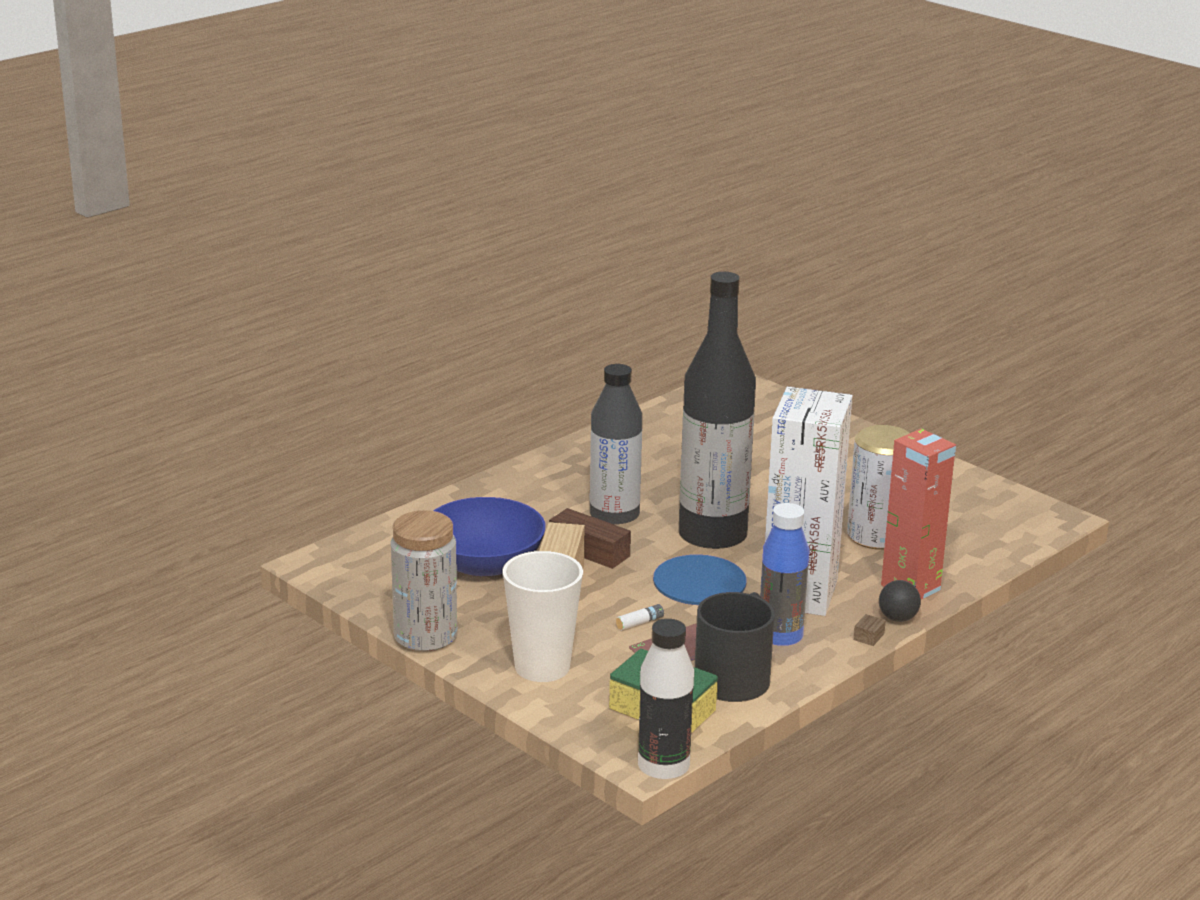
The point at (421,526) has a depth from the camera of 199 cm.
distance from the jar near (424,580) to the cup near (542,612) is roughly 13 cm
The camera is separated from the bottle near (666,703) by 181 cm.
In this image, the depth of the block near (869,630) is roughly 204 cm.
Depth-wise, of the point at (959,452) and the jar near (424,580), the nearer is the jar near (424,580).
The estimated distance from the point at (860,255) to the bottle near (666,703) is 332 cm.
